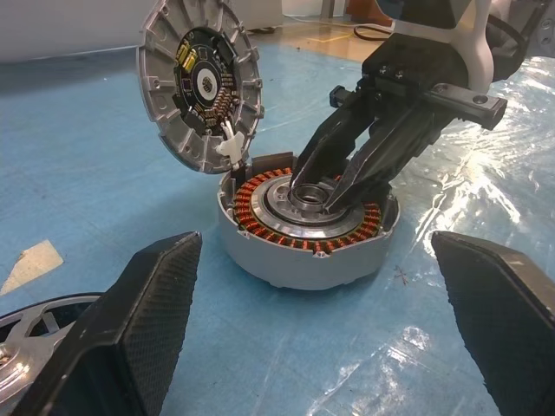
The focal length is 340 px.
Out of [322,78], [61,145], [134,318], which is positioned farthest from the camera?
[322,78]

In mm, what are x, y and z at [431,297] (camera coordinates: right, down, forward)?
(81, 46, 181)

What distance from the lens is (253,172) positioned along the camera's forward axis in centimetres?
20.7

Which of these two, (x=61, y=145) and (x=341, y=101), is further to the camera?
(x=61, y=145)

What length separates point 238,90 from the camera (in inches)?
7.57

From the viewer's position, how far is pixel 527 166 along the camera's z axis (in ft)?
1.020

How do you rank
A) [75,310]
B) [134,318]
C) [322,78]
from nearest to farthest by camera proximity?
[134,318] < [75,310] < [322,78]

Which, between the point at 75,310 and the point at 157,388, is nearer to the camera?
the point at 157,388

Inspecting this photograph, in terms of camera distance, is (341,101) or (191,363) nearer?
(191,363)

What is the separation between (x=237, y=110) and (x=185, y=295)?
0.433 ft

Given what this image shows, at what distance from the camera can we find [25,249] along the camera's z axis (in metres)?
0.190

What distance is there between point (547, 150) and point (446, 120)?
0.826ft

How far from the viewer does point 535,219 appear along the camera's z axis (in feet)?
0.802

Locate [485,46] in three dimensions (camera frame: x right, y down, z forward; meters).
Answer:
(0.103, -0.083, 0.167)

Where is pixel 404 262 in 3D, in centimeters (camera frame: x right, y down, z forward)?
(7.5, 3.0, 20.2)

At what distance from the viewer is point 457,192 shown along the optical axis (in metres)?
0.267

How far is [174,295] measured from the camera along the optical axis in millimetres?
82

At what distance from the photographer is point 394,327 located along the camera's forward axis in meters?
0.165

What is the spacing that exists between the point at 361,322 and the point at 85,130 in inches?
11.99

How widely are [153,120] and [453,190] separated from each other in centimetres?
23.0

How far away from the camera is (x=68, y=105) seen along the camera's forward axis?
1.224ft

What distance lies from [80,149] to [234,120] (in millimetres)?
174

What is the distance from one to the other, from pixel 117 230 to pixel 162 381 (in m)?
0.156
